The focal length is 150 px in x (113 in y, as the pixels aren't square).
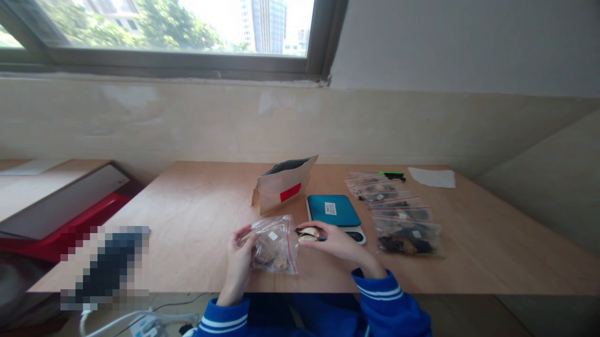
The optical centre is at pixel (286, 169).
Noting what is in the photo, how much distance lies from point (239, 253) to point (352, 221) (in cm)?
28.6

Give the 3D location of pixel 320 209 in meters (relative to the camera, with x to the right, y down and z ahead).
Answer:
(0.097, 0.153, 0.428)

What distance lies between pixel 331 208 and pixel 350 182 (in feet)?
0.53

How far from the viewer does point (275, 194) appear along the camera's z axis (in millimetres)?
349

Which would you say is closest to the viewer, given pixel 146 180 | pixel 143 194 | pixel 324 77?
pixel 324 77

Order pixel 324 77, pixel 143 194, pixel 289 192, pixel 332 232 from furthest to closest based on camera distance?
pixel 143 194 → pixel 324 77 → pixel 289 192 → pixel 332 232

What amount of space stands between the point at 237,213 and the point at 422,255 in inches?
18.64

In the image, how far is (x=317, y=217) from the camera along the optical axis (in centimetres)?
40.5

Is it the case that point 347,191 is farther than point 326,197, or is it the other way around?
point 347,191

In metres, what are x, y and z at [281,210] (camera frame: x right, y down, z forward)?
(-0.015, 0.165, 0.454)

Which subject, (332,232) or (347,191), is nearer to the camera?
(332,232)

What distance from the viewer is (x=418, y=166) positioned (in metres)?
0.65

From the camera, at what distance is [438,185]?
1.880 ft

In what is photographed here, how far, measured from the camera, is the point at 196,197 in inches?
19.07

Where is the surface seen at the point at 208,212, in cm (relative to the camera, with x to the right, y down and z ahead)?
(-22.8, 16.7, 43.9)

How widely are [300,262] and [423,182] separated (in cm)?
60.3

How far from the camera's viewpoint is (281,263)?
1.046ft

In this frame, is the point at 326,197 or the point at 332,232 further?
the point at 326,197

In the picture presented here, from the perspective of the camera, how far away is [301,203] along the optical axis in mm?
479

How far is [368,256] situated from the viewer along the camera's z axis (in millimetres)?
255

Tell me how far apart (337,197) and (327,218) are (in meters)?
0.10

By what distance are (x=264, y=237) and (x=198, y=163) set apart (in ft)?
1.68

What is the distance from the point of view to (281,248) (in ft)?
1.09
